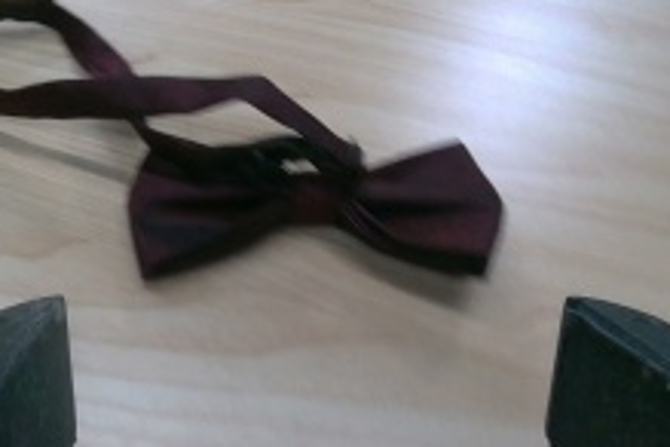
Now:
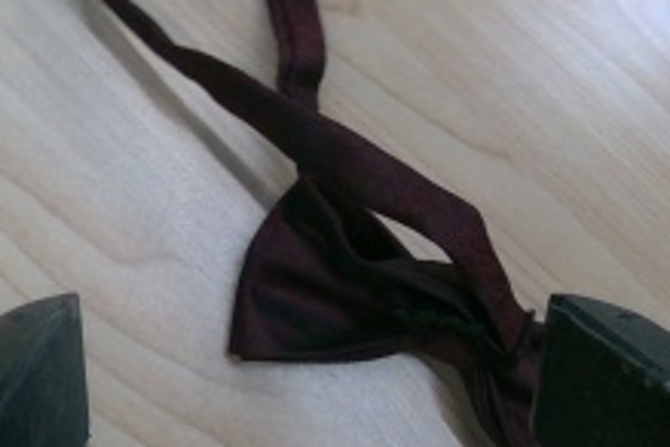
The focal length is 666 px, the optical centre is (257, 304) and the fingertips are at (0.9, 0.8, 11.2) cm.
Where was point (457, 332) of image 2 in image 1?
[308, 180]
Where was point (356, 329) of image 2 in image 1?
[234, 220]
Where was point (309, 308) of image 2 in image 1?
[191, 224]
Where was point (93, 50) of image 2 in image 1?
out of view
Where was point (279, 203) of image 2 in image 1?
[141, 170]
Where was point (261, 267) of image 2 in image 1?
[142, 209]
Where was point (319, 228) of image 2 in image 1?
[175, 163]
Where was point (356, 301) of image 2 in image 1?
[226, 199]
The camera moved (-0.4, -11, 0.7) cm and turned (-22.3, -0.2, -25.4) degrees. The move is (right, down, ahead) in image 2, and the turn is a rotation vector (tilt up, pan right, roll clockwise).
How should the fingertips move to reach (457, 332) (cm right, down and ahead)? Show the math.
Same point in image 1: (308, 180)
Lens distortion: small
With the camera's turn undone = (308, 180) rotated by (22.3, 0.2, 25.4) degrees = (437, -73)
Parallax in y = -73 - 332 = -405 px
Pixels from centre = -73 - 304 = -377 px
Depth = (focal length × move down - pixels from centre × move ahead) / parallax = (666 × (-11) - (-377) × 0.7) / (-405) = (-7326 - (-263.9)) / (-405) = -7062.1 / (-405) = 17.4 cm
Right of the camera = (x - centre x) × depth / focal length = (457 - 257) × 17.4 / 666 = 5.2 cm
Down from the camera = (y - centre y) × depth / focal length = (332 - 304) × 17.4 / 666 = 0.7 cm
Offset = (right, down, depth) - fingertips = (5.2, 0.7, 17.4) - (0.9, 0.8, 11.2) = (4.3, -0.1, 6.2) cm
Between the fingers? no
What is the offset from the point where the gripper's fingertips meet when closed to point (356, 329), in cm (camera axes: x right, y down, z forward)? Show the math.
Same point in image 1: (234, 220)
Lens distortion: small
With the camera's turn undone = (234, 220) rotated by (22.3, 0.2, 25.4) degrees = (339, -65)
Parallax in y = -65 - 329 = -394 px
Pixels from centre = -65 - 304 = -369 px
Depth = (focal length × move down - pixels from centre × move ahead) / parallax = (666 × (-11) - (-369) × 0.7) / (-394) = (-7326 - (-258.3)) / (-394) = -7067.7 / (-394) = 17.9 cm
Right of the camera = (x - centre x) × depth / focal length = (356 - 257) × 17.9 / 666 = 2.7 cm
Down from the camera = (y - centre y) × depth / focal length = (329 - 304) × 17.9 / 666 = 0.7 cm
Offset = (right, down, depth) - fingertips = (2.7, 0.7, 17.9) - (0.9, 0.8, 11.2) = (1.8, -0.1, 6.7) cm
Between the fingers? no
